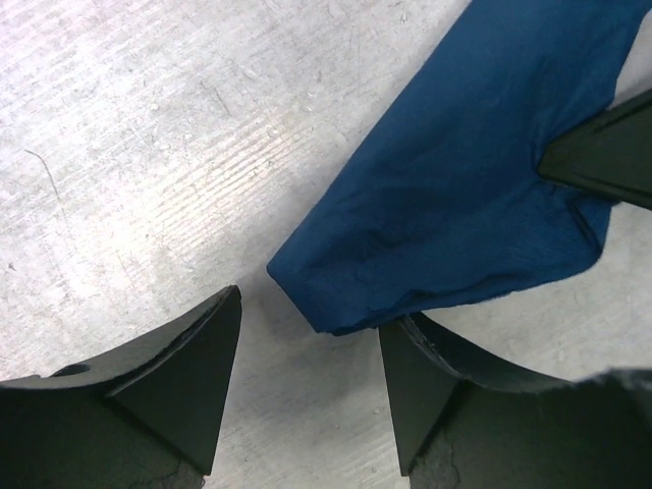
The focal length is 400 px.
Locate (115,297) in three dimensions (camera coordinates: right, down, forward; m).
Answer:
(-0.079, 0.019, 0.151)

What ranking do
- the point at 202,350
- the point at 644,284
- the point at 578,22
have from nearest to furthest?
the point at 202,350, the point at 578,22, the point at 644,284

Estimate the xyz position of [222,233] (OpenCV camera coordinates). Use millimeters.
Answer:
(-38, -6, 150)

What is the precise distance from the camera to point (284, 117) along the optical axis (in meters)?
0.145

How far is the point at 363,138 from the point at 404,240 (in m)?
0.043

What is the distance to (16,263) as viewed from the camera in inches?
5.79

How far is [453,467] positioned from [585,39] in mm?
141

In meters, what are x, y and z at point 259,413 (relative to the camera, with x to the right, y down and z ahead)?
(-0.026, 0.066, 0.161)

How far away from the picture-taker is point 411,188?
0.128 m

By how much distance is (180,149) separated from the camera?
0.473 feet

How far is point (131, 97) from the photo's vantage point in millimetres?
141

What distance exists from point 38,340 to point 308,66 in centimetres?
14.5

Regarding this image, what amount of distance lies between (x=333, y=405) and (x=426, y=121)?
0.373 ft

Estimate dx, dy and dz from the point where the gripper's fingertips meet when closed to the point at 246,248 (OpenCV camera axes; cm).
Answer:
(-2.4, -1.7, 0.1)

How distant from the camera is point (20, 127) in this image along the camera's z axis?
0.460 feet

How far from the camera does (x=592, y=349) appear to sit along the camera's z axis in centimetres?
16.5

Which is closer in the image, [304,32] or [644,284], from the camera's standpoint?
[304,32]

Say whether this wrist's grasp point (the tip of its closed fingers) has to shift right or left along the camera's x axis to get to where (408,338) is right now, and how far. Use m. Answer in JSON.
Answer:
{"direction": "right", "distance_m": 0.026}

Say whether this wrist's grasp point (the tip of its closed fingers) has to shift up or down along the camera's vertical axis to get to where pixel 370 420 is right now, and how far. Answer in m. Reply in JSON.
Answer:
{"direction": "down", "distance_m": 0.053}

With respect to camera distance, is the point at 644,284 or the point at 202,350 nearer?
the point at 202,350

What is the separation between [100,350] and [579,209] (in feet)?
0.605

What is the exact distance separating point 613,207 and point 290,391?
14.7 cm

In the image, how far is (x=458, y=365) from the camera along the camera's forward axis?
7.7cm

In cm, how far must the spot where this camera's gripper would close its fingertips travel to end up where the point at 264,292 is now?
1.8

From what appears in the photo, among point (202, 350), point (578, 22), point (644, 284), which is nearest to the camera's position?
point (202, 350)

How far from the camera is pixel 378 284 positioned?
126mm
